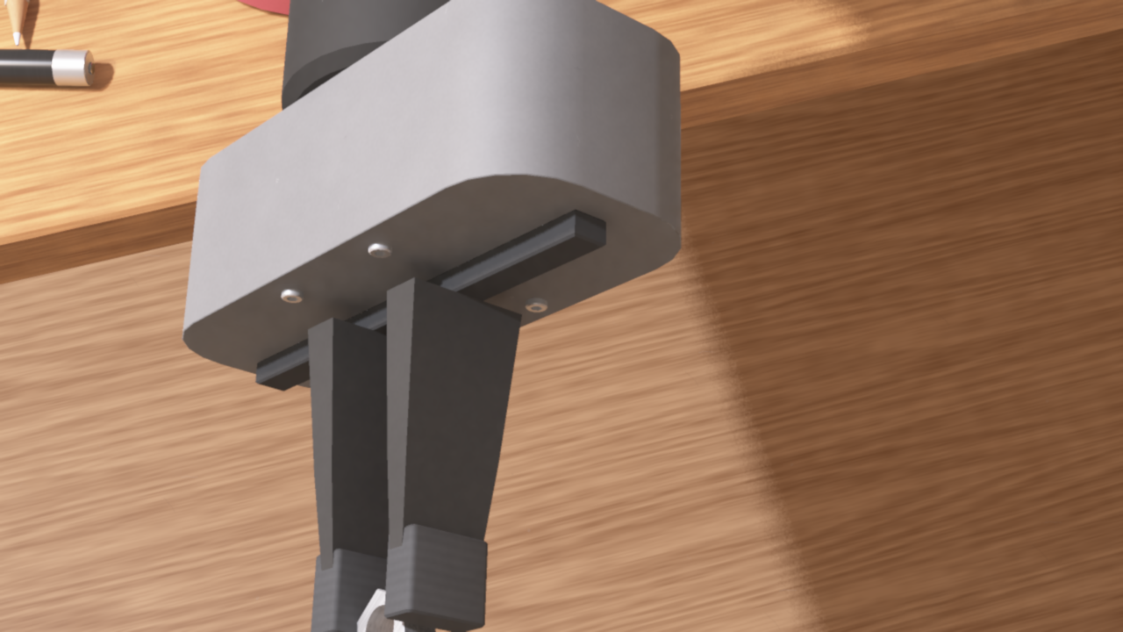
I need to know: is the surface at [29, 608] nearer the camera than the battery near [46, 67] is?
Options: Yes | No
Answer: No
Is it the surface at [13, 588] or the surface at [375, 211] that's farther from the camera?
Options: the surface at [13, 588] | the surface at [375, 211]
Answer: the surface at [13, 588]
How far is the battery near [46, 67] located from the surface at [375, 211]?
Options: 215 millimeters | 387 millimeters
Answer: 387 millimeters
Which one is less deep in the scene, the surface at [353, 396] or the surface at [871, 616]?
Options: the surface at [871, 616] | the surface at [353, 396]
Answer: the surface at [353, 396]
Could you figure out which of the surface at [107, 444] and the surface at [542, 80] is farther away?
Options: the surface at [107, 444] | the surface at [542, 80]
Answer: the surface at [107, 444]
